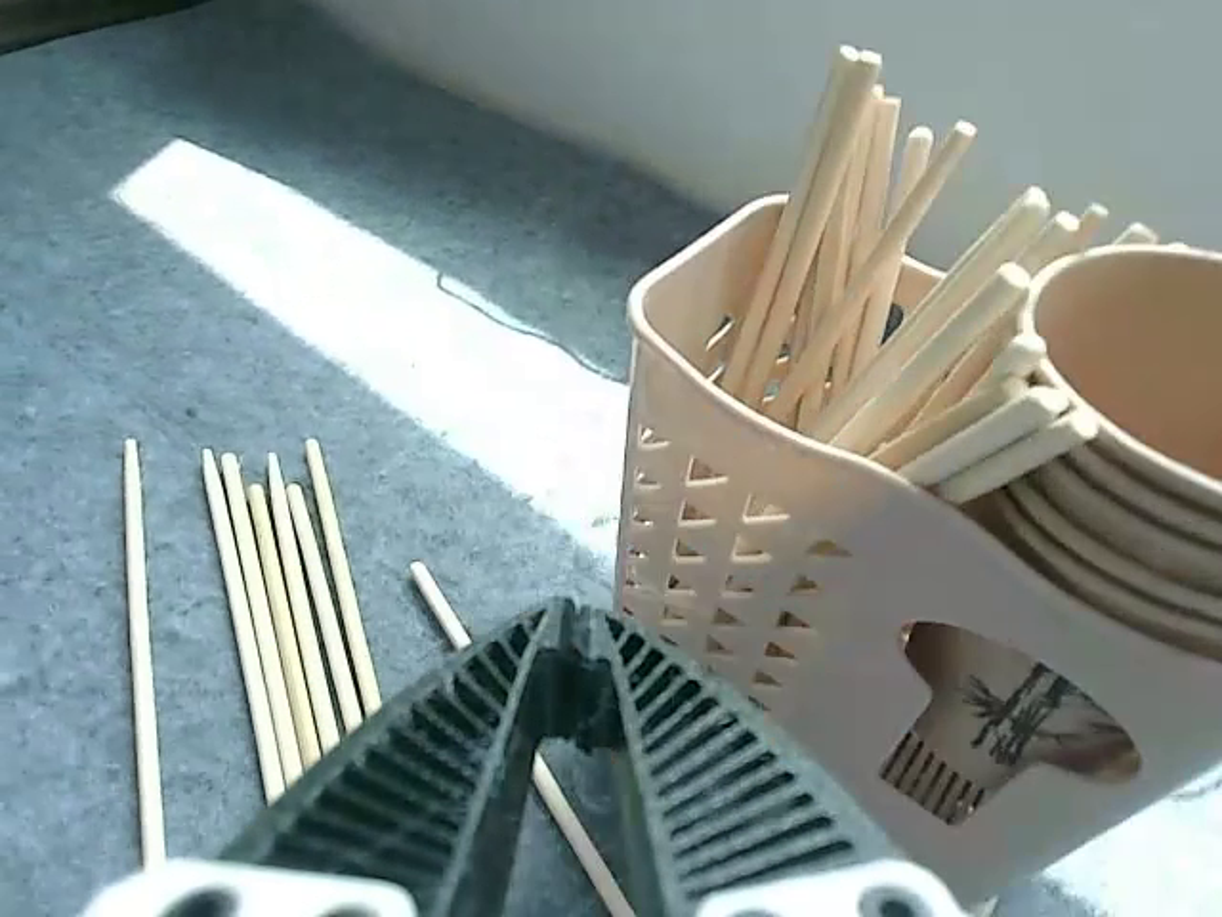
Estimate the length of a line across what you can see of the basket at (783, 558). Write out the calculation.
True span: about 14.6 cm
Edges: (632, 328), (1101, 831)
Span in pixels = sqrt((1101 - 632)^2 + (831 - 328)^2) = 688 px
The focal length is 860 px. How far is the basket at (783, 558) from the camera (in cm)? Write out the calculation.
Depth = focal length * true span / span in pixels = 860 * 14.6 / 688 = 18.2 cm
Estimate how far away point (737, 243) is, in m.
0.21
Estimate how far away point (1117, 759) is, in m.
0.17
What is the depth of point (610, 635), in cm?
12.3
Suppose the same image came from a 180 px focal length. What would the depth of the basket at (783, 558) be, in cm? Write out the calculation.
Depth = focal length * true span / span in pixels = 180 * 14.6 / 688 = 3.8 cm
